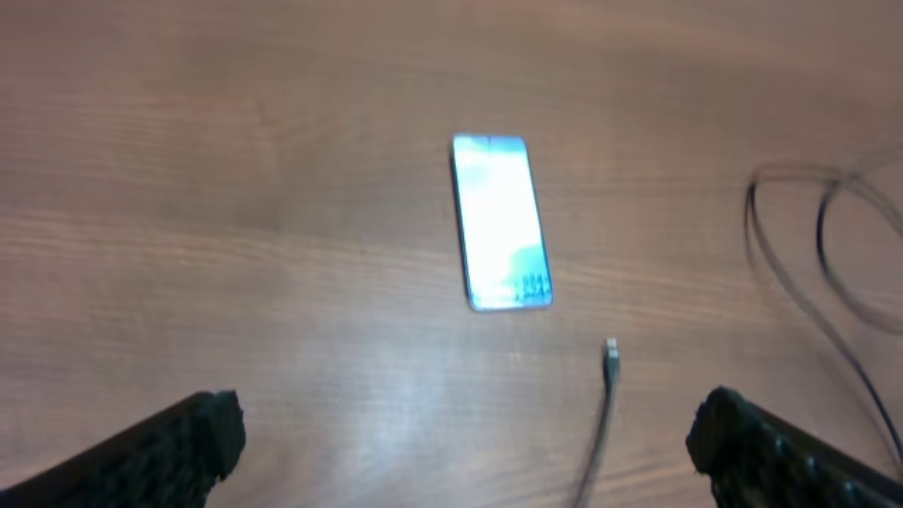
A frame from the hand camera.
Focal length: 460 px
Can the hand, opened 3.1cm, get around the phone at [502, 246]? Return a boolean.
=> False
